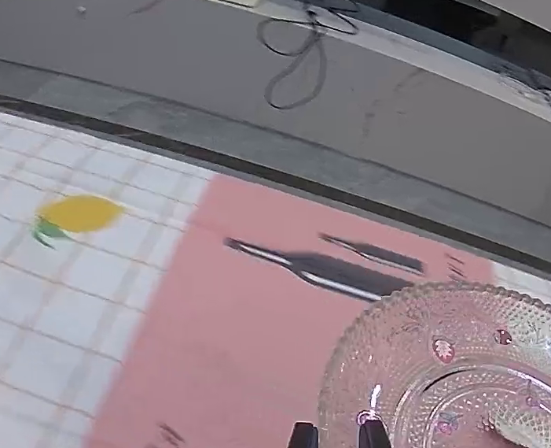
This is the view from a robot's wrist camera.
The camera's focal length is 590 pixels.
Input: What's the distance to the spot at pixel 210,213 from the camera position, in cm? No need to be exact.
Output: 52 centimetres
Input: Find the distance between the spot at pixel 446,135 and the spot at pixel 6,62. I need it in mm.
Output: 1259 millimetres
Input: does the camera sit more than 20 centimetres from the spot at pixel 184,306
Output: yep
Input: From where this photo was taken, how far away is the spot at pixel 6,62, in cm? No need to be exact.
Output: 155 centimetres
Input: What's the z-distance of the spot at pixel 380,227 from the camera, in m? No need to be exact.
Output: 0.57 metres
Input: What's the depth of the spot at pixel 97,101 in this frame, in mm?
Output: 1486 millimetres
